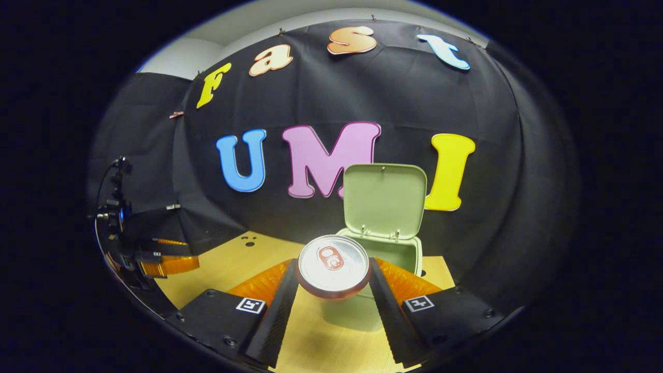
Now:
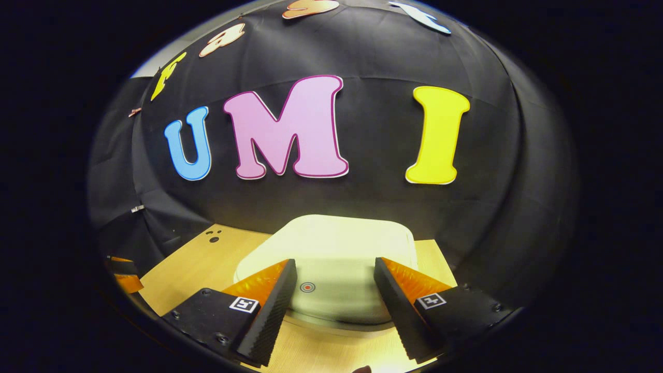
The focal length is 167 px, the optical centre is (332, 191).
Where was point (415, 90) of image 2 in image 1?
[433, 137]
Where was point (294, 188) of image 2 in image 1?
[335, 208]
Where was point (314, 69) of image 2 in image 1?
[359, 115]
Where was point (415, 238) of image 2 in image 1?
[424, 253]
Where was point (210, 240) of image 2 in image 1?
[246, 244]
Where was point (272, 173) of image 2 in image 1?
[319, 195]
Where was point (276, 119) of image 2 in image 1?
[328, 153]
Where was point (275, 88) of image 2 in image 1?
[327, 126]
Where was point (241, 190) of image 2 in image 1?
[286, 205]
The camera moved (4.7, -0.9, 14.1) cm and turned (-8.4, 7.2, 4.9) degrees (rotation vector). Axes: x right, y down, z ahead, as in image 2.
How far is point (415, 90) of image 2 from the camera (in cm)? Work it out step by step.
Match in image 1: (433, 137)
Lens distortion: too large to triangulate
Estimated depth ~ 28.1 cm
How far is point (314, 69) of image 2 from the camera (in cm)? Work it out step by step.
Match in image 1: (359, 115)
Lens distortion: too large to triangulate
Estimated depth ~ 29.7 cm
